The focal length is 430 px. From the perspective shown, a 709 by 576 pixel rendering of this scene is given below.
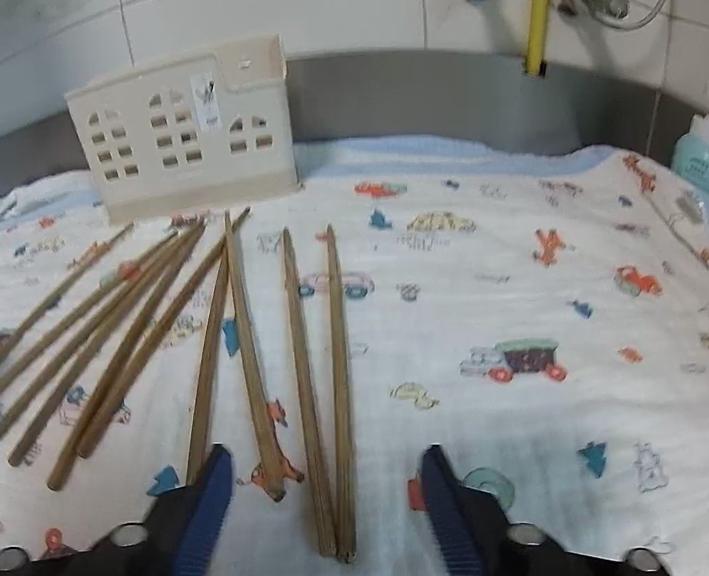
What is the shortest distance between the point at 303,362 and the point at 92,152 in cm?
28.5

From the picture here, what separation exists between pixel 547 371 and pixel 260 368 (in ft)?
0.498

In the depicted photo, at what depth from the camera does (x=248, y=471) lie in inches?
6.66

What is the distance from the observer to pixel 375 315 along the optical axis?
0.246 m

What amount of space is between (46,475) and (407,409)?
0.191 m

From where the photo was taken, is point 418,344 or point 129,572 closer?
point 129,572

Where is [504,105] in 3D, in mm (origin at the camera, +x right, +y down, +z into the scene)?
(170, -210, 431)

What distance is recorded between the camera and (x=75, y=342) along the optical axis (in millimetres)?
236

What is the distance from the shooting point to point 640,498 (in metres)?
0.143

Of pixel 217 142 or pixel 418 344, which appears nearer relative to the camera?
pixel 418 344

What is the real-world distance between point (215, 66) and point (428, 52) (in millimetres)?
232

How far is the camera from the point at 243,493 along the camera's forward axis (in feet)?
0.527

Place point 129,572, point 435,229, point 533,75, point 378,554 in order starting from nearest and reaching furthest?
point 129,572 → point 378,554 → point 435,229 → point 533,75

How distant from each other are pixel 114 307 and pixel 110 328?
0.023m

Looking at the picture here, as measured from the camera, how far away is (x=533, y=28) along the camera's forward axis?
381 mm

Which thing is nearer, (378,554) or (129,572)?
(129,572)

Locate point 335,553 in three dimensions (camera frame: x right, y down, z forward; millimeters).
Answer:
(-6, 99, 138)

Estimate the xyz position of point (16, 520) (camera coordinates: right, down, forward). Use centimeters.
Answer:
(-16.9, 11.0, 13.9)

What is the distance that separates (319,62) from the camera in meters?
0.405

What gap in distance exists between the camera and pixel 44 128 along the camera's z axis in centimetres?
41.0

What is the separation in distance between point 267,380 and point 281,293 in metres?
0.070

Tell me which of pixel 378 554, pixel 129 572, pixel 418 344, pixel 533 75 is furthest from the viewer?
pixel 533 75

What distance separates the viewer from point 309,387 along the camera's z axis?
0.202 meters
